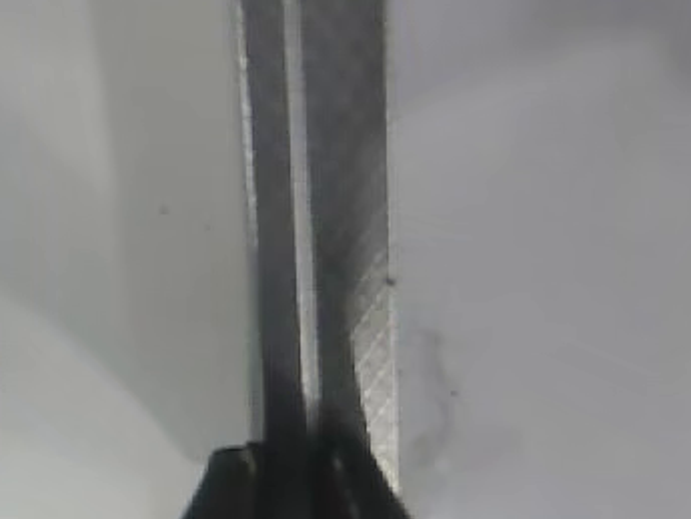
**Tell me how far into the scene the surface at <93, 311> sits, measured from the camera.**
12.7 centimetres.

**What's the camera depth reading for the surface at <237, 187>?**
12.1 centimetres.

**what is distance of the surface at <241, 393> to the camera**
13.1 centimetres.

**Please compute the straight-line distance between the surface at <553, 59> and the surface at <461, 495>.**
5.9 centimetres.

